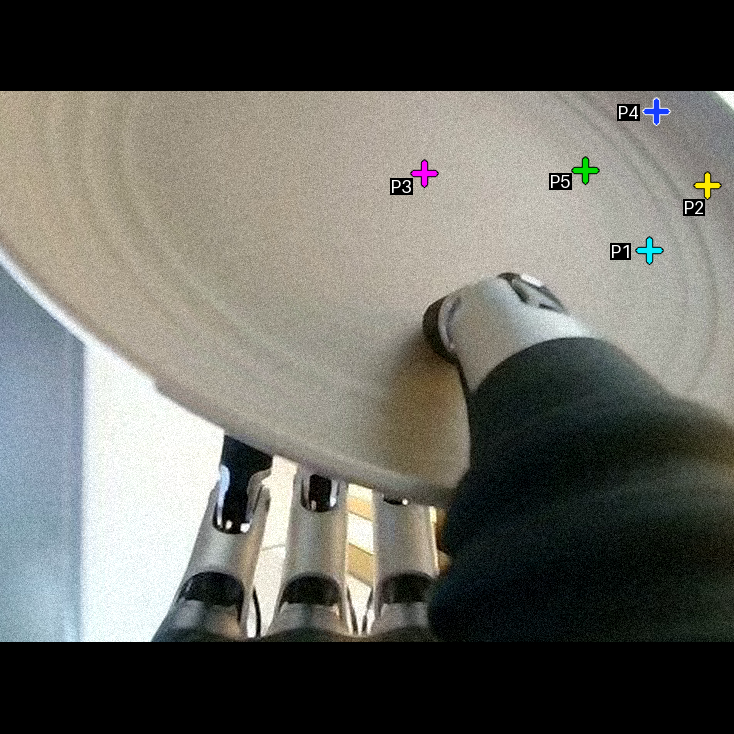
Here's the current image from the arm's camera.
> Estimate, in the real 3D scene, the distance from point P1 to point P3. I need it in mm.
77
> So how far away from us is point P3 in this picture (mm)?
162
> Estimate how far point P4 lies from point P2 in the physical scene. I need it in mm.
34
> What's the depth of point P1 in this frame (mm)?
158
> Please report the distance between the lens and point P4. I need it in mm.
174
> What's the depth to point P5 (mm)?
175
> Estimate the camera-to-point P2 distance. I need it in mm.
162
